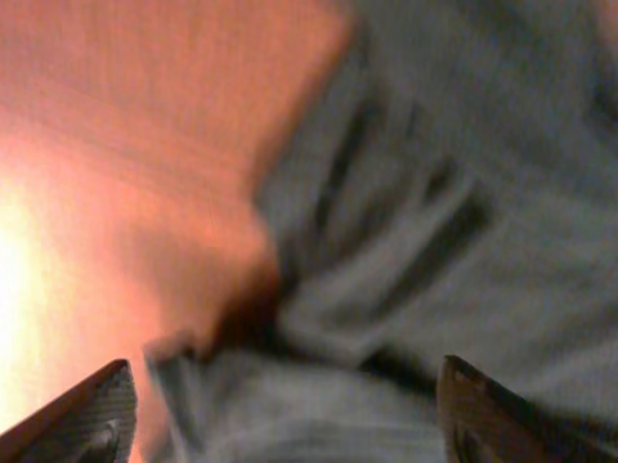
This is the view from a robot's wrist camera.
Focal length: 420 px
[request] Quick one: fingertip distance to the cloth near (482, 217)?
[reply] 5.9 in.
